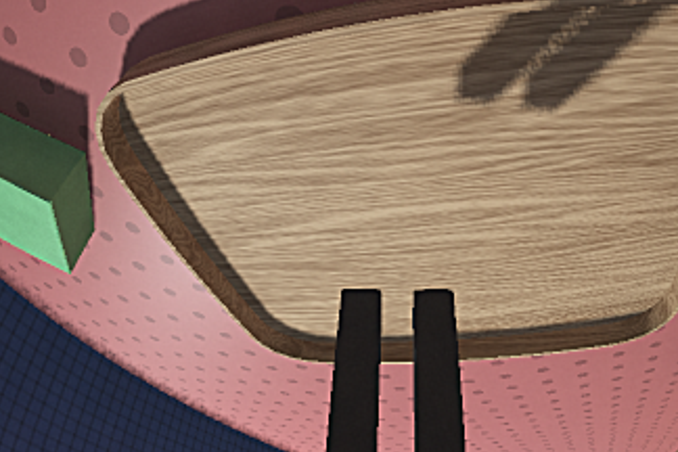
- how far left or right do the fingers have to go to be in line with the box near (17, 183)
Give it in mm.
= 164 left
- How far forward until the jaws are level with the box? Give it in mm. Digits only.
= 27
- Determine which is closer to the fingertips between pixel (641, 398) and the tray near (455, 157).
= tray
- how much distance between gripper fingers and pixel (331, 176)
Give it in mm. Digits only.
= 55
